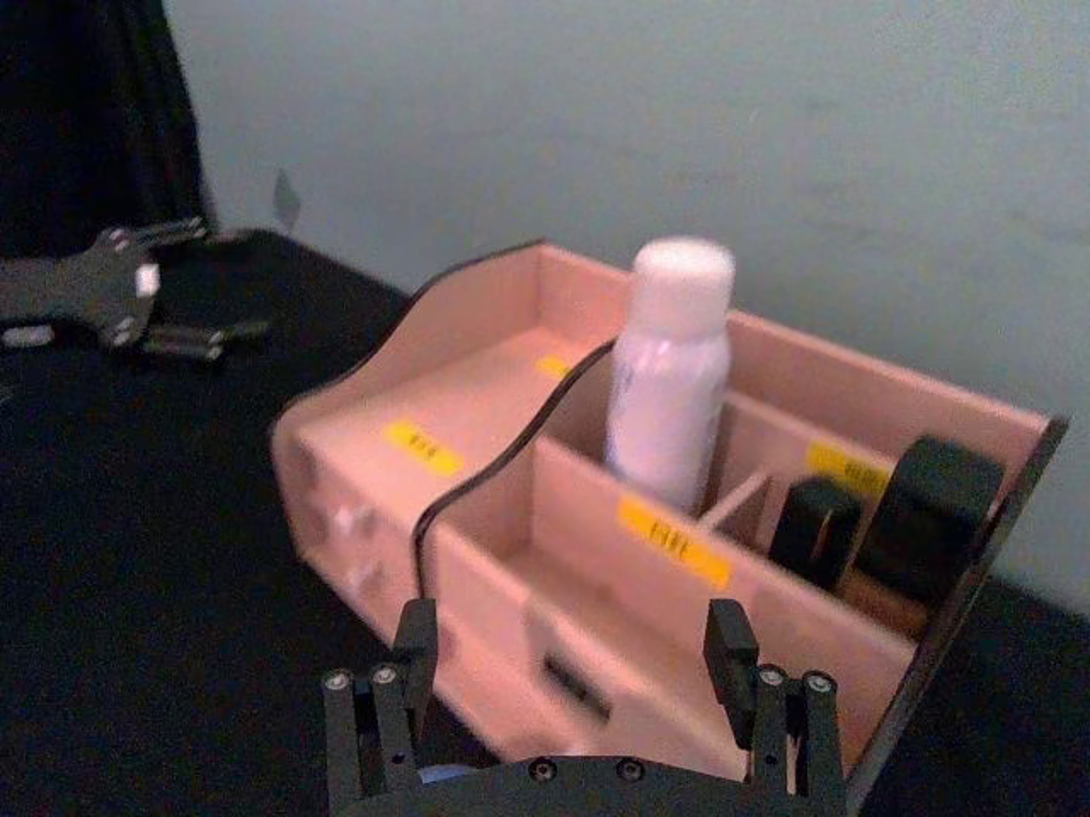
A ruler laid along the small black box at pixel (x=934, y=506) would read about 0.051m.
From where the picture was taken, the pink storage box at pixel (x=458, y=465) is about 0.309m away.
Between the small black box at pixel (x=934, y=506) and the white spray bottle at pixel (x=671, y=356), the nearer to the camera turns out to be the small black box.
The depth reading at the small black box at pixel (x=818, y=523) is 0.230m.
